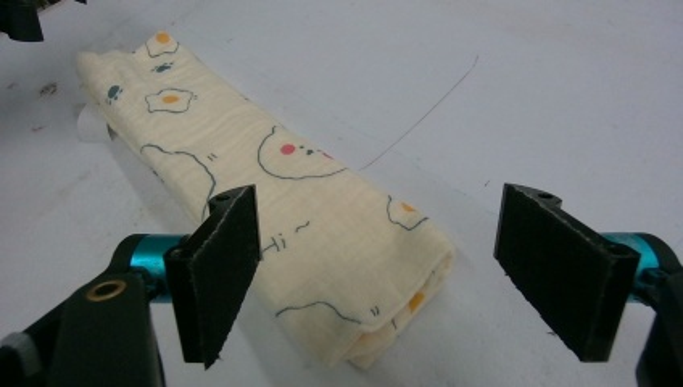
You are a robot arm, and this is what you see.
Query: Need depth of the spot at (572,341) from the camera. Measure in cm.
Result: 7.3 cm
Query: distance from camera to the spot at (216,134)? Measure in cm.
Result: 20.1 cm
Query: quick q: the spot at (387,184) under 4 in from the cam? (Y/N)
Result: N
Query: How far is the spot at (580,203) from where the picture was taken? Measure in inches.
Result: 6.4 in
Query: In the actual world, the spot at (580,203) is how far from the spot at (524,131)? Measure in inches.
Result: 2.0 in
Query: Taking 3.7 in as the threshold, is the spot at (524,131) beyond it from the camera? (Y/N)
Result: Y
